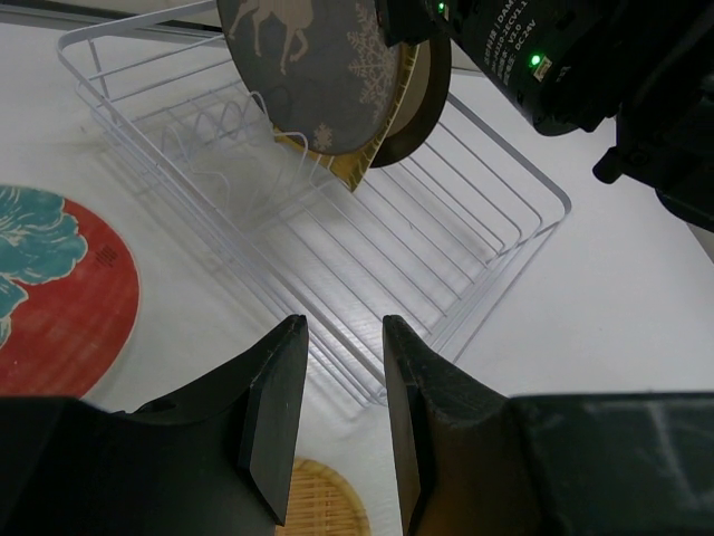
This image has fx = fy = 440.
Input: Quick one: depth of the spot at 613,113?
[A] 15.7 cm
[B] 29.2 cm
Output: A
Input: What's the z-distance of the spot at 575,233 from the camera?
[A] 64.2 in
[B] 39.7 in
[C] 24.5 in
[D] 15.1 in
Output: C
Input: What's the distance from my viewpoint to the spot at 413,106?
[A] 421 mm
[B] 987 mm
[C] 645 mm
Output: A
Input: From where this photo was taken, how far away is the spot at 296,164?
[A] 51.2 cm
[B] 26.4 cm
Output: A
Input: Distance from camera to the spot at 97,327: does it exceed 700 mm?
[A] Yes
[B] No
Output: B
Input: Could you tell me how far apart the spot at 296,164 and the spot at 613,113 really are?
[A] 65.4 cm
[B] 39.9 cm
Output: B
